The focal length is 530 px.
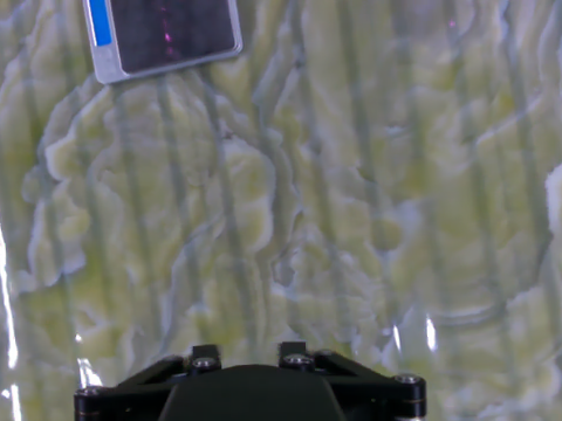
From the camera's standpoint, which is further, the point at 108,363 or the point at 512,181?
the point at 108,363

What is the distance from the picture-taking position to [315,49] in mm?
439

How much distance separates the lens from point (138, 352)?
46.3 cm

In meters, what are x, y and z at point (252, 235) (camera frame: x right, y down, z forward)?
(-0.024, 0.021, 0.449)

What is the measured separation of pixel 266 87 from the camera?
44.4 cm

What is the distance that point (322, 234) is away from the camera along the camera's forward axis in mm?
443

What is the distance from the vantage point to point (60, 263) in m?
0.467

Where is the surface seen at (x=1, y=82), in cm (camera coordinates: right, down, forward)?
(-25.1, -11.5, 46.8)

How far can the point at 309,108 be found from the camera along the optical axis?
441mm

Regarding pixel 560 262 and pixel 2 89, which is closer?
pixel 560 262

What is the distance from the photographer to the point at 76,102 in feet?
1.512

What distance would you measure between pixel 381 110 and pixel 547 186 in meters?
0.141

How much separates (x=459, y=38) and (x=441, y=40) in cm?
1.3

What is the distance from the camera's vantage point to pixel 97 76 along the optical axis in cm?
44.8

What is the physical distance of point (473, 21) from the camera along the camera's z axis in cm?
42.6

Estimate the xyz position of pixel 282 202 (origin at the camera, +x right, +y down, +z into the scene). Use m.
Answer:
(0.001, -0.006, 0.446)

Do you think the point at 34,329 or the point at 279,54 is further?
the point at 34,329

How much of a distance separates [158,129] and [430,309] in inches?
10.75

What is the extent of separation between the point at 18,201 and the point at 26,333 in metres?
0.121

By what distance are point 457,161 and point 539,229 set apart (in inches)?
3.21

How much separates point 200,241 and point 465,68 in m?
0.257
